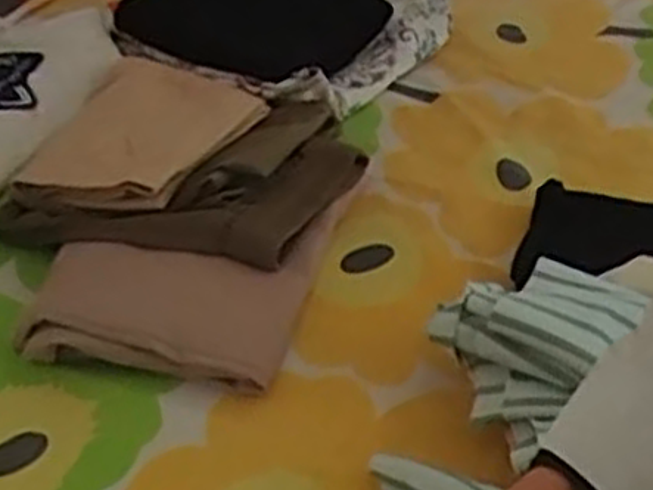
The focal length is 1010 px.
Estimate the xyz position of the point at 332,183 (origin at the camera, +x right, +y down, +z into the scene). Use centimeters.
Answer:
(0.6, -5.5, 90.9)

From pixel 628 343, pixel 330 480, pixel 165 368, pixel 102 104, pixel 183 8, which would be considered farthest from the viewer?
pixel 183 8

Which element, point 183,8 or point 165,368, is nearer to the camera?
point 165,368

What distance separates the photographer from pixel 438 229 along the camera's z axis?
92.1cm

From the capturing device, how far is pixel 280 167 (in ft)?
2.971

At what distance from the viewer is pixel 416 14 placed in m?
1.187

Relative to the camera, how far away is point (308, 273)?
33.89 inches

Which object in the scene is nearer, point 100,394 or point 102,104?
point 100,394

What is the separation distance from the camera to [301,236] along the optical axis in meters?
0.864

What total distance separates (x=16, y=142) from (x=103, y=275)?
0.840ft

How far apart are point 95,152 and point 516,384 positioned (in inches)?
17.52

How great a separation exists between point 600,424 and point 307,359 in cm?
42.9

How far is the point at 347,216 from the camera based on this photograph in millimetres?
910

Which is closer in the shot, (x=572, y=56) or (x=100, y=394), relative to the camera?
(x=100, y=394)

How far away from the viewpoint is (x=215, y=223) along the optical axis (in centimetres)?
84.3

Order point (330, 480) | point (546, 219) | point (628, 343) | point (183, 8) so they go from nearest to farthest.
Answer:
point (628, 343) → point (330, 480) → point (546, 219) → point (183, 8)

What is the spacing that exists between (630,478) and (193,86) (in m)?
0.770

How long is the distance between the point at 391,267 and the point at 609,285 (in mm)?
205

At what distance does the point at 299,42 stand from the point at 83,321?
0.592 metres

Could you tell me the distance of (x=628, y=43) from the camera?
1181mm

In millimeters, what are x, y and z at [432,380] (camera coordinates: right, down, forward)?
(82, 103, 777)

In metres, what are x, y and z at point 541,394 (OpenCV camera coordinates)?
(0.145, 0.101, 0.679)

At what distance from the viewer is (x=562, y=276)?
0.757m
